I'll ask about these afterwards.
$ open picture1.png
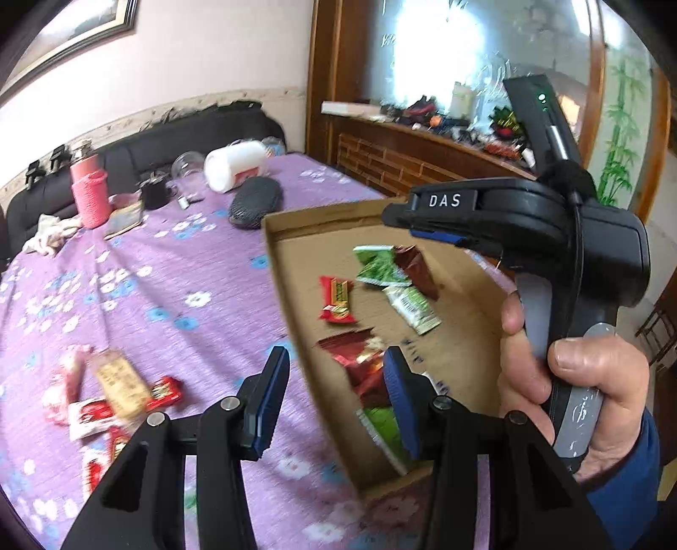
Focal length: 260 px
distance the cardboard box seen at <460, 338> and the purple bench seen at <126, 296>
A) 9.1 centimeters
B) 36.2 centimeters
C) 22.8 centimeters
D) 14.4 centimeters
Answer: B
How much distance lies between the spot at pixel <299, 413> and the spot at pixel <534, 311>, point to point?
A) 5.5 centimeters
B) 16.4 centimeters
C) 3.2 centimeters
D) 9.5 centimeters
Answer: B
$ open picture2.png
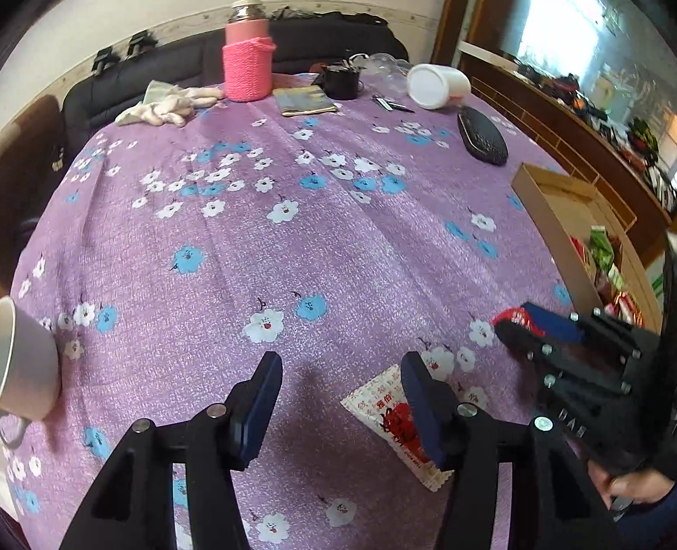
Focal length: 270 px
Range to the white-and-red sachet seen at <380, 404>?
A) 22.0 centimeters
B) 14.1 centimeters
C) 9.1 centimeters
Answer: B
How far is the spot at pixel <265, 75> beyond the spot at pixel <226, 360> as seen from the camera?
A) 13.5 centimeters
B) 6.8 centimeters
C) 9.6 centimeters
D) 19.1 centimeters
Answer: D
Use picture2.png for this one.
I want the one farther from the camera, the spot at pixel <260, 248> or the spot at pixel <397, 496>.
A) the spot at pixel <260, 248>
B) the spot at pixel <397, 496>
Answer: A
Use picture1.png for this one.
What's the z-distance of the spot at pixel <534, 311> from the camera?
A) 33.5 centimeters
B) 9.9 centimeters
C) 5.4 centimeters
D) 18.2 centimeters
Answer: B
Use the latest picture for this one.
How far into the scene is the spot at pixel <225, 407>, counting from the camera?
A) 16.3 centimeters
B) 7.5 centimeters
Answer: B
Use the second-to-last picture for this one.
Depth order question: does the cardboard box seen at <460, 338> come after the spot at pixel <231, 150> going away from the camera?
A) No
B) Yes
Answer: A
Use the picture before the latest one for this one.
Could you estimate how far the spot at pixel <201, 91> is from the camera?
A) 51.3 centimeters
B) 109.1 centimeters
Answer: B
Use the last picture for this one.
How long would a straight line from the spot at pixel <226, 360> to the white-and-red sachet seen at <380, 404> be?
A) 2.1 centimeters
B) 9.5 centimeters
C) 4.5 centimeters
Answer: B
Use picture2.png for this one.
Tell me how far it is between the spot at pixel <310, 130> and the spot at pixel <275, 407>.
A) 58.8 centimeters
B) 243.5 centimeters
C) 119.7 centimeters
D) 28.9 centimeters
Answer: D
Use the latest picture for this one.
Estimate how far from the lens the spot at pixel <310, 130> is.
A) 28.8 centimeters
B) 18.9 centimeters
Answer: A
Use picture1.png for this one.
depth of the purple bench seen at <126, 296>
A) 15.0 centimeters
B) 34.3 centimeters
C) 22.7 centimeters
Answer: C
